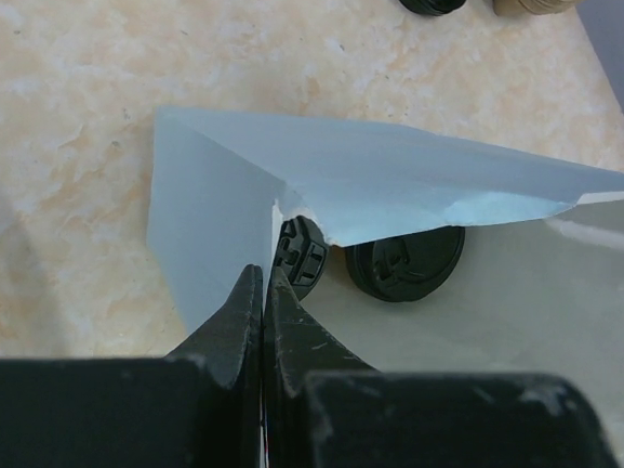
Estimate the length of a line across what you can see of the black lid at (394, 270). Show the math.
Actual size ≈ 7.8 cm
Endpoints: (352, 278), (459, 258)
Size in the image = √((459 − 352)² + (278 − 258)²) = 109 px
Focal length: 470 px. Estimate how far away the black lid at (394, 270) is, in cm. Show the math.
Depth = focal length × actual size / size in the image = 470 × 7.8 / 109 = 33.6 cm
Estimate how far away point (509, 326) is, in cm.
28.9
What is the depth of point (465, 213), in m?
0.128
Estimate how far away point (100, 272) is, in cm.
34.8
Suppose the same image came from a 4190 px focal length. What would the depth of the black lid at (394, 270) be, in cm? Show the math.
Depth = focal length × actual size / size in the image = 4190 × 7.8 / 109 = 299.8 cm
